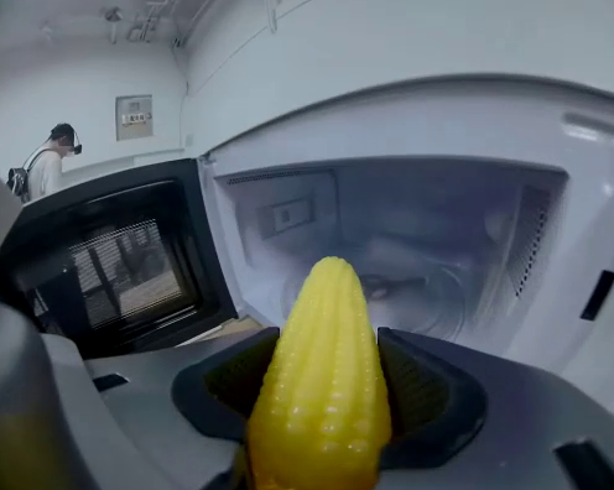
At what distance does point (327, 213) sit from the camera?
394 millimetres

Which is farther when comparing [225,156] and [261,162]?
[225,156]

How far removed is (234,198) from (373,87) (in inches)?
8.06

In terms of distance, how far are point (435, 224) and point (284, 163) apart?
11.89 inches

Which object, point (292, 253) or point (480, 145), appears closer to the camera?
point (480, 145)

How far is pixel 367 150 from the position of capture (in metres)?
0.08

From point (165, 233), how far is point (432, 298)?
34.9 centimetres

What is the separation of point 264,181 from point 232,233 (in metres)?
0.09

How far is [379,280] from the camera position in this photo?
0.901 ft

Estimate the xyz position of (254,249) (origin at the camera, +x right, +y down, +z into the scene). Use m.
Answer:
(-0.079, 0.007, 0.280)

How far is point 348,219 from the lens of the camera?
0.40 metres

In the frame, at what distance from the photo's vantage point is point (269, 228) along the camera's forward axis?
1.012 ft

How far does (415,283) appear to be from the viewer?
0.818 ft

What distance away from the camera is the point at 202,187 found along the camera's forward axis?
205 millimetres

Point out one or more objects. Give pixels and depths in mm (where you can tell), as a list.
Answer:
- open white microwave (425, 253): 308 mm
- yellow corn cob (319, 382)

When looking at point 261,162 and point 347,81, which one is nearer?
point 347,81

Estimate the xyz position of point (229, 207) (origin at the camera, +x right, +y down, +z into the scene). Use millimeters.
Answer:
(-97, -46, 225)

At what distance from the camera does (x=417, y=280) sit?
10.07 inches
